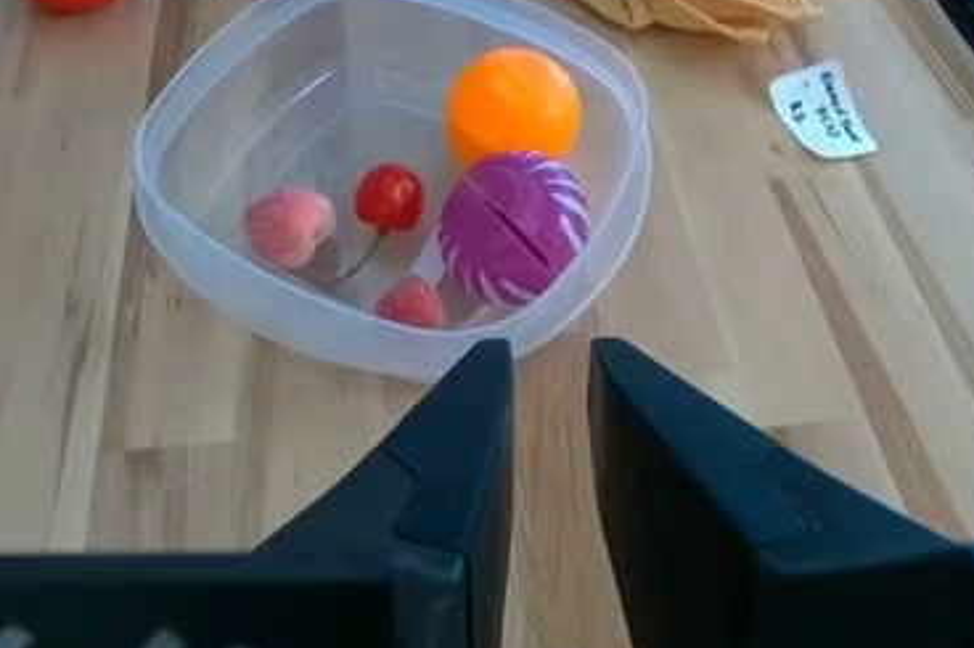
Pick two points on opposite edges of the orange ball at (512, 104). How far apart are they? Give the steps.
Physical span: about 5.1 cm
Opposite edges: (449, 110), (578, 98)
Apparent span = sqrt((578 - 449)^2 + (110 - 98)^2) = 130 px
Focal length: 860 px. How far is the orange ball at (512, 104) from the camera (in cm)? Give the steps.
Depth = focal length * physical span / apparent span = 860 * 5.1 / 130 = 33.7 cm
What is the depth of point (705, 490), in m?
0.067
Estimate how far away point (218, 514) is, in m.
0.272
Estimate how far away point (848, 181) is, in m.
0.384
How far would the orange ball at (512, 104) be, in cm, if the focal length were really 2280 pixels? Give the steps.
Depth = focal length * physical span / apparent span = 2280 * 5.1 / 130 = 89.4 cm
